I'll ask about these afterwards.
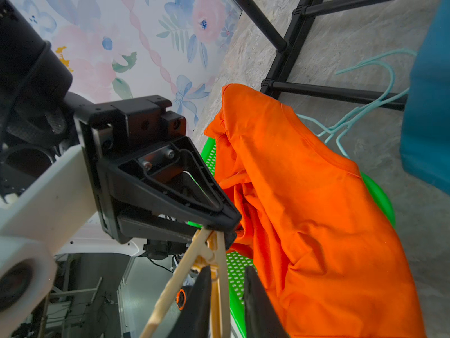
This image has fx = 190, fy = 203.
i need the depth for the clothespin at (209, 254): 0.106 metres from the camera.
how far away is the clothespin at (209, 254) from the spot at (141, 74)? Around 0.686 metres, point to point.
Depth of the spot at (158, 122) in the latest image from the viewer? Estimated at 0.138 metres.
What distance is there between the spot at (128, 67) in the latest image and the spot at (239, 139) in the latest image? Roughly 0.496 metres in a straight line.
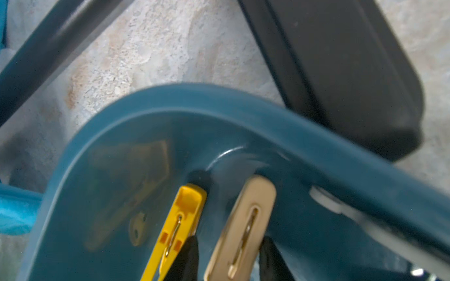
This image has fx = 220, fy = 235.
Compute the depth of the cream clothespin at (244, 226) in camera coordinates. About 0.083 metres from the camera.
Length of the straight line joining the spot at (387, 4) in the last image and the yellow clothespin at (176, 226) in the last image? The distance is about 0.127 metres.
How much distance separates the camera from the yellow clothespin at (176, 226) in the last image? Maybe 0.107 metres.
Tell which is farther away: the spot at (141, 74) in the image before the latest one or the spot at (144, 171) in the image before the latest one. That's the spot at (141, 74) in the image before the latest one.
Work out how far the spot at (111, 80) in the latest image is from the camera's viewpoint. The depth is 0.145 metres.
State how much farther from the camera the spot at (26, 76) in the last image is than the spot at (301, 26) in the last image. Around 0.078 metres, I think.
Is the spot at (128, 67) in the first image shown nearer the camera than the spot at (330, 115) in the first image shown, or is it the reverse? Looks like the spot at (330, 115) in the first image shown.
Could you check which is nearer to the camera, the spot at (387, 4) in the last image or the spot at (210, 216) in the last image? That's the spot at (387, 4) in the last image.
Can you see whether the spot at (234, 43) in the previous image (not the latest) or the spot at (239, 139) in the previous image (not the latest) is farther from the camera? It's the spot at (234, 43) in the previous image (not the latest).
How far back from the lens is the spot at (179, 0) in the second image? Depth: 0.120 metres.
